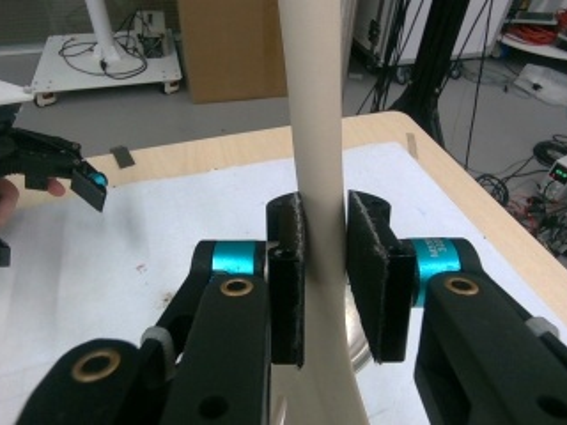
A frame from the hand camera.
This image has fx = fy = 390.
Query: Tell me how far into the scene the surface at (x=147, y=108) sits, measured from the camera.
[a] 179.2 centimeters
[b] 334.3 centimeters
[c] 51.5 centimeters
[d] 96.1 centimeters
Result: a
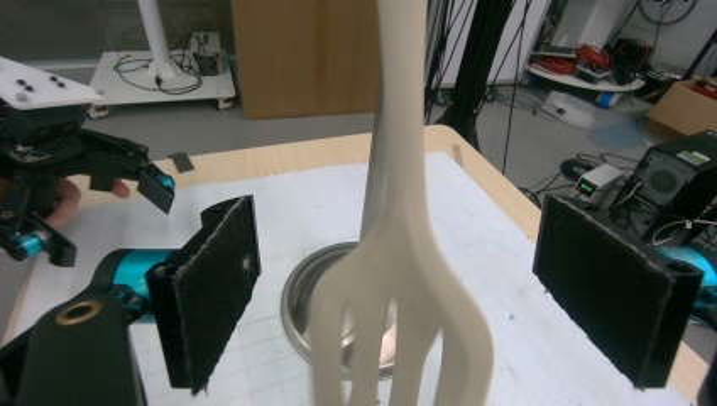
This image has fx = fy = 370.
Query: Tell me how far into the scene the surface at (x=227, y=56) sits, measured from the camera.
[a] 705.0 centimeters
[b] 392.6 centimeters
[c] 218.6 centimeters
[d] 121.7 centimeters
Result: c
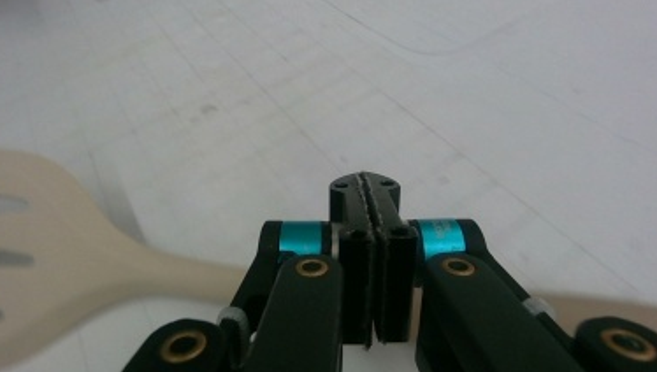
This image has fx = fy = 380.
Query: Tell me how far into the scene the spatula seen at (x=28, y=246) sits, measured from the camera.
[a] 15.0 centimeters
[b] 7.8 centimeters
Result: a
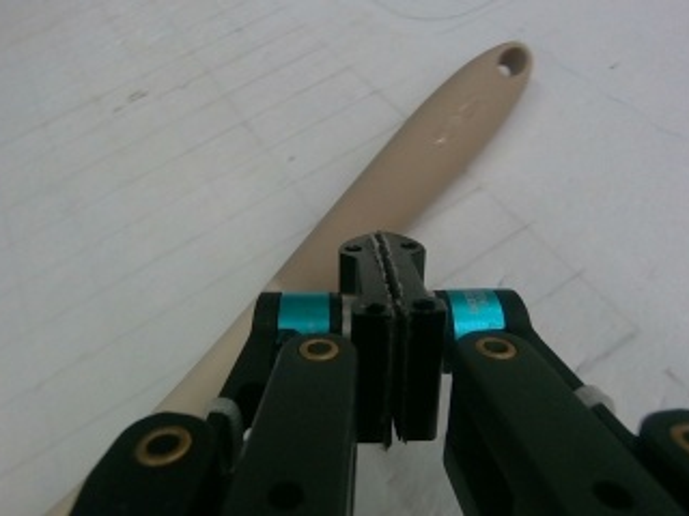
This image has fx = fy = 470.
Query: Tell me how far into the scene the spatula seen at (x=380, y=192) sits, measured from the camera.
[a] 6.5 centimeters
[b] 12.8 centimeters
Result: b
